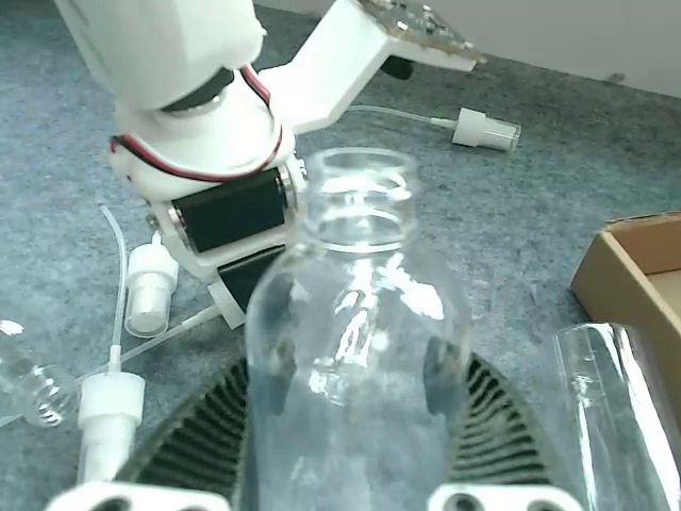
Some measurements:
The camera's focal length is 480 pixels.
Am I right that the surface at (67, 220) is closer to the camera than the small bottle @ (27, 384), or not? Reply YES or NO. NO
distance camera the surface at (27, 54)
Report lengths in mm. I'd estimate 392 millimeters.
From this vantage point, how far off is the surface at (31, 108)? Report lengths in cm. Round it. I'd estimate 34 centimeters.
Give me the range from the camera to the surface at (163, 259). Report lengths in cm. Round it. Estimated at 23 centimeters.
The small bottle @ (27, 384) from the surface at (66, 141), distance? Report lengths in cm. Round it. About 18 centimeters, straight-line.
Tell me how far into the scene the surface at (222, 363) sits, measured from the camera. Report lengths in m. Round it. About 0.21 meters.
